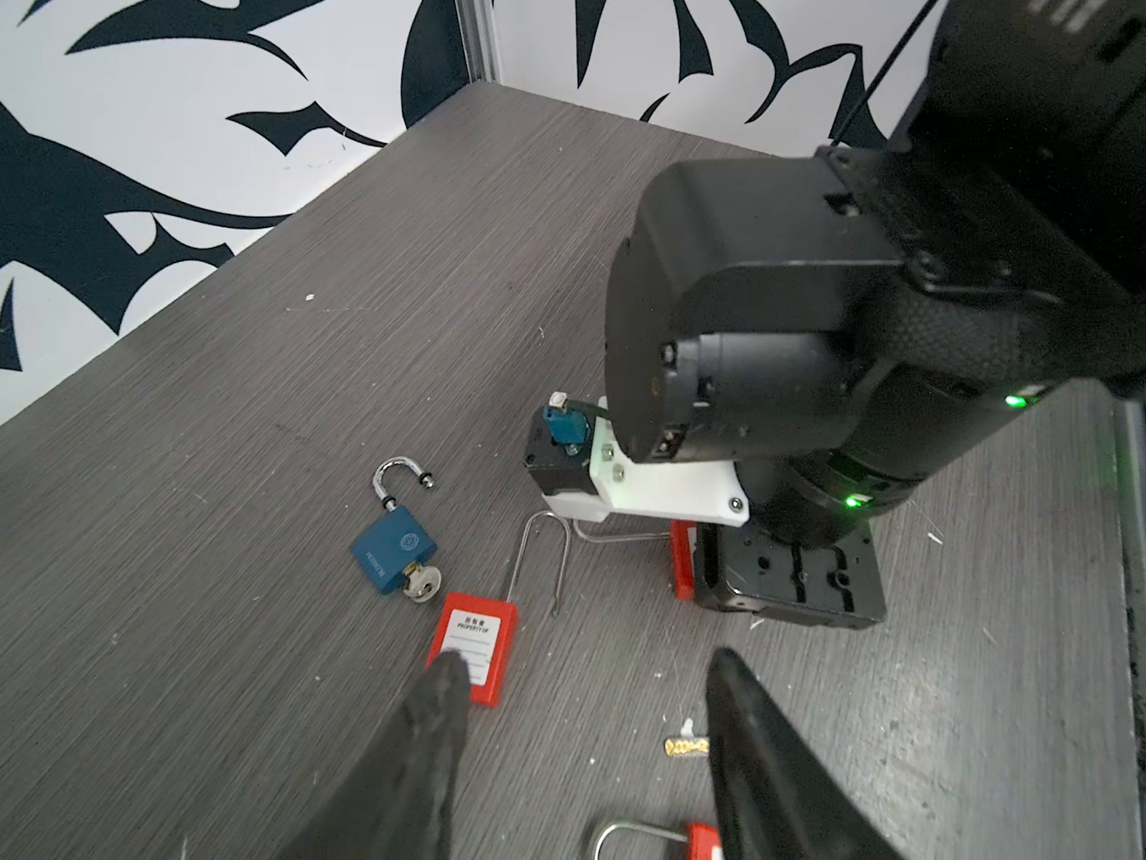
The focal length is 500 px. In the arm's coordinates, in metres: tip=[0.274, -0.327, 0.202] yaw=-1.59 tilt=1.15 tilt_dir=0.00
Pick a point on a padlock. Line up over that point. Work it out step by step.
Padlock: at (394, 548)
Spot straight below the gripper: (598, 770)
Error right in the image ≈ -0.117 m
Error up in the image ≈ 0.102 m
Image right, in the arm's axes = (cos(yaw), sin(yaw)) = (cos(-1.59), sin(-1.59)) = (-0.019, -1.000)
Image up, in the arm's axes = (-sin(yaw), cos(yaw)) = (1.000, -0.019)
Move = error right × image right + error up × image up = -0.117 × (-0.019, -1.000) + 0.102 × (1.000, -0.019) = (0.104, 0.115) m
Goal = tip + move = (0.274, -0.327) + (0.104, 0.115) = (0.378, -0.212) m
Length of the move = √(0.104² + 0.115²) = 0.155 m
Already lined up (within 0.02 m)? 0.155 ≥ 0.02, so no
